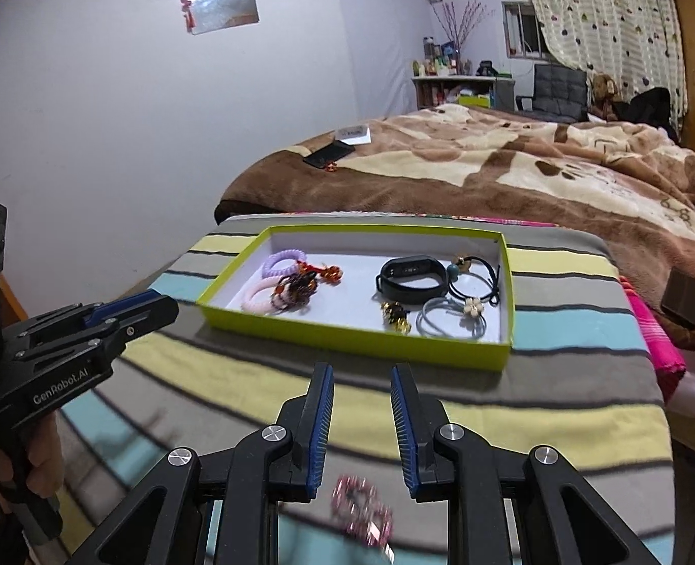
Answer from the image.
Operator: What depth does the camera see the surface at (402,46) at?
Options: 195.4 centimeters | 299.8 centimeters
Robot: 195.4 centimeters
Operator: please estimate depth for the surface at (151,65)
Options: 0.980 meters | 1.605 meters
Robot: 0.980 meters
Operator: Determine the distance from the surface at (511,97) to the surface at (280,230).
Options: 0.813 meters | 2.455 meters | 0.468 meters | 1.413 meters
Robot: 2.455 meters
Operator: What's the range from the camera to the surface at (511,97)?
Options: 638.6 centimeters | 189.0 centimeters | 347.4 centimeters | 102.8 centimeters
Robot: 189.0 centimeters
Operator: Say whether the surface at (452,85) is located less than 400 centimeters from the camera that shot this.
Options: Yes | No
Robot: Yes
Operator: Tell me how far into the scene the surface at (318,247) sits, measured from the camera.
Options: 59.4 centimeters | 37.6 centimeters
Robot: 37.6 centimeters
